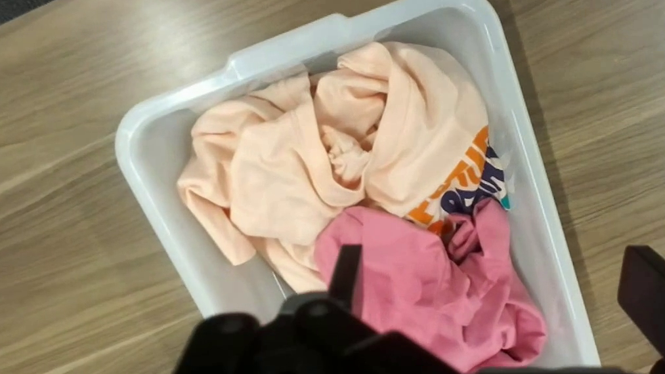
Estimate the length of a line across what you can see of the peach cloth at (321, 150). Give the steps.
Physical size ≈ 22.1 cm
Edge pixels: (216, 243), (437, 49)
Apparent size = √((437 − 216)² + (243 − 49)²) = 294 px
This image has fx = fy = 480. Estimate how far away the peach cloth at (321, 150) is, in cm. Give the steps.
Distance = focal length × physical size / apparent size = 480 × 22.1 / 294 = 36.1 cm
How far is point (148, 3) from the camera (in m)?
0.380
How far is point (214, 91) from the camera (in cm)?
30.4
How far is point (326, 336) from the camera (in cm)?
10.5
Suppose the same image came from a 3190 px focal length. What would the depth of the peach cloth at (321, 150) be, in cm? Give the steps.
Distance = focal length × physical size / apparent size = 3190 × 22.1 / 294 = 239.8 cm
